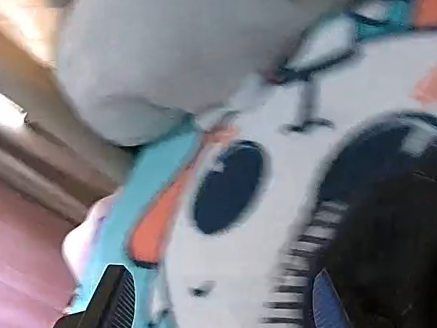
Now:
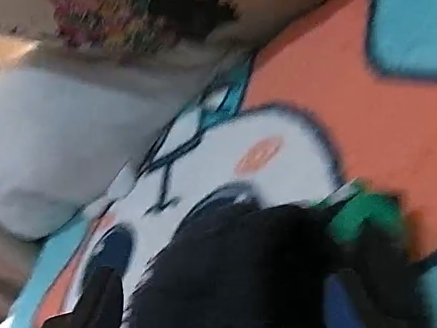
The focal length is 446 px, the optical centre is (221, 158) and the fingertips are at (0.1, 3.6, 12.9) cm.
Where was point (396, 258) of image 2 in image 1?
out of view
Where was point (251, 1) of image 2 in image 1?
out of view
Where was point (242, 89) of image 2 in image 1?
[411, 2]
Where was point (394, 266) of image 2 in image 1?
out of view
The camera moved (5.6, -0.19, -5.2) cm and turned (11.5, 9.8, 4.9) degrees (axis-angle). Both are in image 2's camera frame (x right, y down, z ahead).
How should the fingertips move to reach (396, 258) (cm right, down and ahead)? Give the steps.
Match in image 1: out of view, so can't triangulate
Estimated depth ≈ 14.8 cm
Right of the camera ≈ 6.3 cm
Down from the camera ≈ 3.6 cm
From the fingertips = (right, down, depth) - fingertips = (6.3, 3.6, 14.8) - (0.1, 3.6, 12.9) = (6.2, 0.0, 1.9) cm
Would the fingertips close on that exact spot? no
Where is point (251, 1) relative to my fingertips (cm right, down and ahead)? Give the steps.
Match in image 1: out of view, so can't triangulate
Estimated depth ≈ 33.6 cm
Right of the camera ≈ 2.4 cm
Down from the camera ≈ -12.4 cm
From the fingertips = (right, down, depth) - fingertips = (2.4, -12.4, 33.6) - (0.1, 3.6, 12.9) = (2.3, -16.0, 20.7) cm
Would the fingertips close on that exact spot? no
